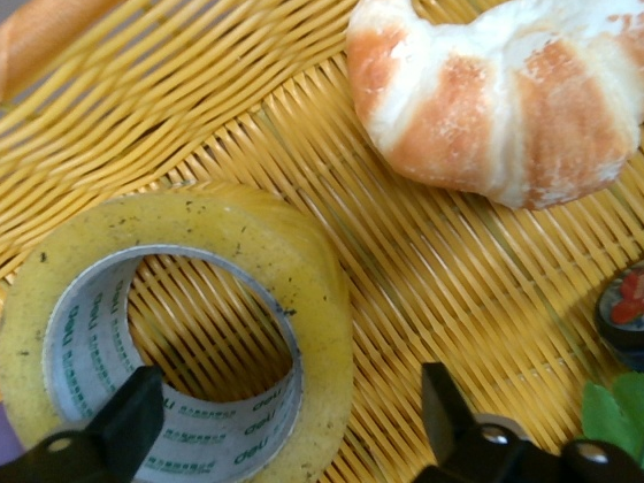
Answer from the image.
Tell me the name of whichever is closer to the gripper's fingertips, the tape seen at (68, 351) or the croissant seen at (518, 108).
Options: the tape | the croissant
the tape
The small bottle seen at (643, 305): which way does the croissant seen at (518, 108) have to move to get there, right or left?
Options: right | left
right
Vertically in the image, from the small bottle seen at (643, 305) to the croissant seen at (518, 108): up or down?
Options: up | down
up
